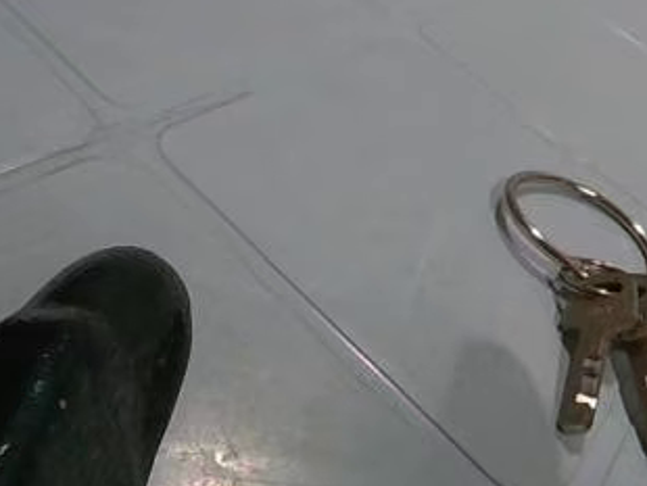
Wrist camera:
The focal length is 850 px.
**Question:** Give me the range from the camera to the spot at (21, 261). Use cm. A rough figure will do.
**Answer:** 14 cm

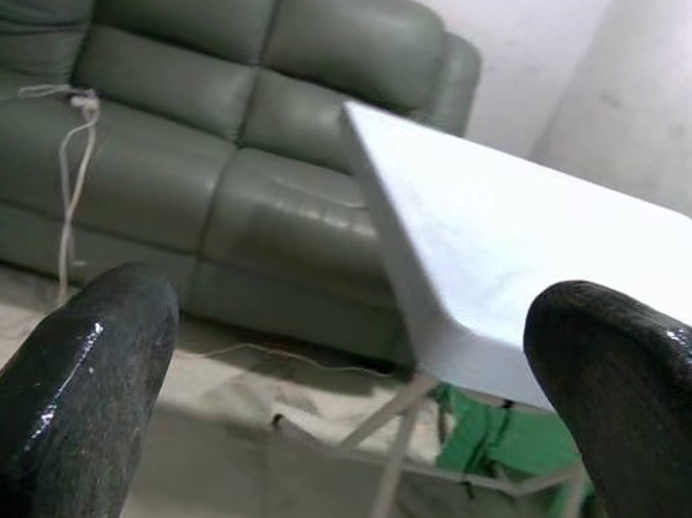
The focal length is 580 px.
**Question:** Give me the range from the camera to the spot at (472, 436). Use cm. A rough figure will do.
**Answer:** 114 cm

